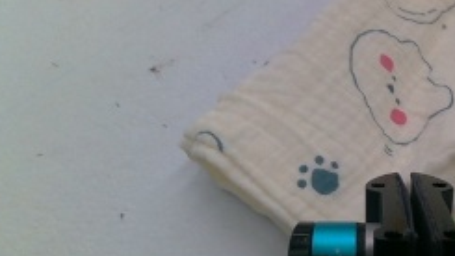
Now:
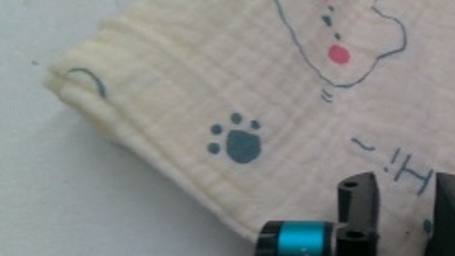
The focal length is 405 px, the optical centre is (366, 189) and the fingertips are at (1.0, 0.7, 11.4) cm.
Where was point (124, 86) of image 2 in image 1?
[235, 141]
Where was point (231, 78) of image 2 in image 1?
[315, 130]
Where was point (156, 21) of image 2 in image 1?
[259, 91]
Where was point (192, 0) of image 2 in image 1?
[286, 73]
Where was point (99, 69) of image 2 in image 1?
[217, 130]
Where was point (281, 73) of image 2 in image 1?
[355, 128]
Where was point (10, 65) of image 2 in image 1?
[147, 128]
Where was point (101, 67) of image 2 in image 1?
[219, 129]
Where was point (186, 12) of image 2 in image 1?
[282, 82]
